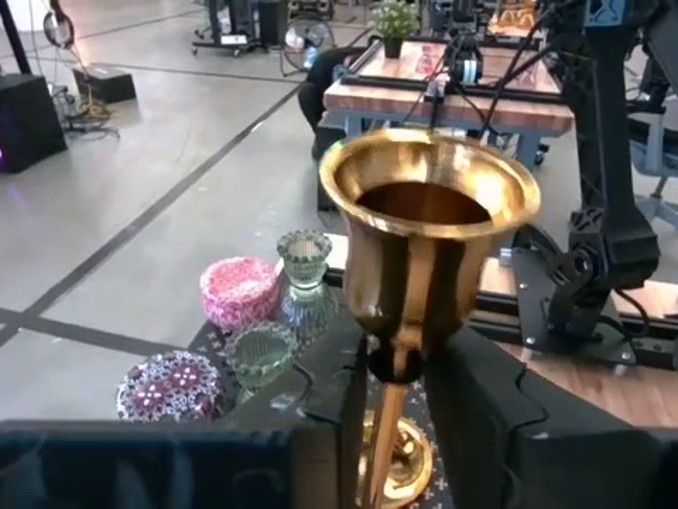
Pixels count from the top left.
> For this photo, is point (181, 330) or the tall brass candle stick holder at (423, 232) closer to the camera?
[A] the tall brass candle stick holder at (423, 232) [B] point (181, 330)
A
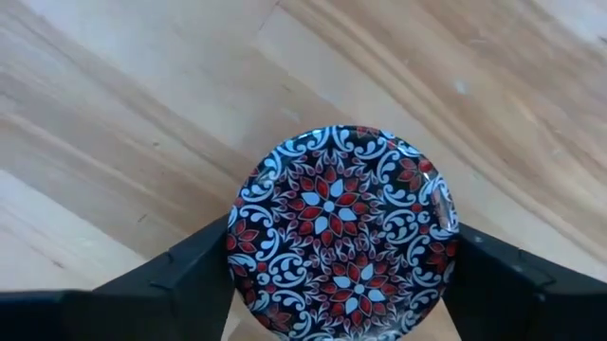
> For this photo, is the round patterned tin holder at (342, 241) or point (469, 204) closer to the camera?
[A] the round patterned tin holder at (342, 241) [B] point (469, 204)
A
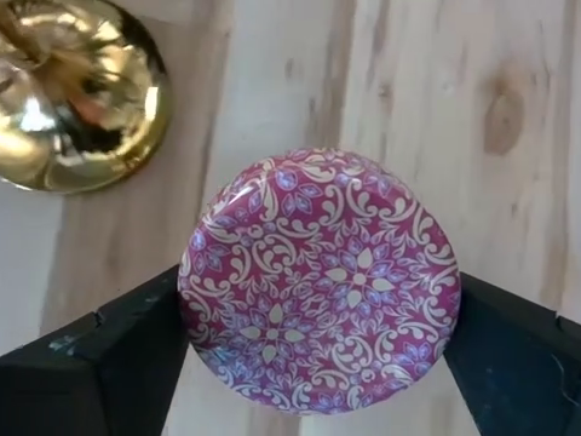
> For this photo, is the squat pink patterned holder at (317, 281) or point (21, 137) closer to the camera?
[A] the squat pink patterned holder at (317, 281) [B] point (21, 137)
A
